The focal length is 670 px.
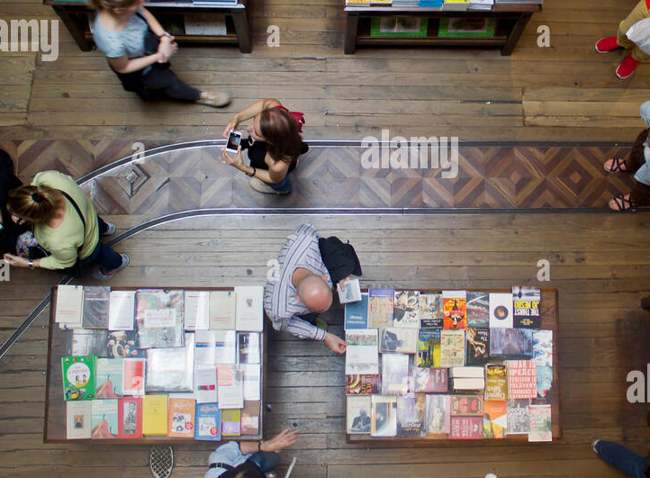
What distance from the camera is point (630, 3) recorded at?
5.88m

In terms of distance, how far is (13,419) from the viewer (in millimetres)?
5446

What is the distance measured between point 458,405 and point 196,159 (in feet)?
9.56

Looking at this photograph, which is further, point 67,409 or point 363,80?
point 363,80

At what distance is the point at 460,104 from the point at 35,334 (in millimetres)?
3879

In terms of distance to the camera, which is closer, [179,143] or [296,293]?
[296,293]

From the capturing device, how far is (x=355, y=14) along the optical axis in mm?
5368

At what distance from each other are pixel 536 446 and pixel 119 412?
304cm

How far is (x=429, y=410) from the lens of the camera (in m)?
4.65

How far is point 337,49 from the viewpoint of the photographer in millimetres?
5919

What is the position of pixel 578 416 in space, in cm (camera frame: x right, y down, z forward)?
(201, 141, 522)

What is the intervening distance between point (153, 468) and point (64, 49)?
11.6 ft

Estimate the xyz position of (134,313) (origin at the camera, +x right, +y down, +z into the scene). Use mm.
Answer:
(-1266, 496, 4791)

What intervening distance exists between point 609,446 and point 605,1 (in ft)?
12.9

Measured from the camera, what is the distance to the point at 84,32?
5.81m

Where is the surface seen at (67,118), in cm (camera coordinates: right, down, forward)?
(-213, -102, 589)

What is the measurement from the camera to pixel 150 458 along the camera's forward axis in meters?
5.31

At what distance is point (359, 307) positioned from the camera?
4745mm

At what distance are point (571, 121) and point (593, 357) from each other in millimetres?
2041

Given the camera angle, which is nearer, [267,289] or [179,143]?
[267,289]

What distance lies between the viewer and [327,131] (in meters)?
5.74
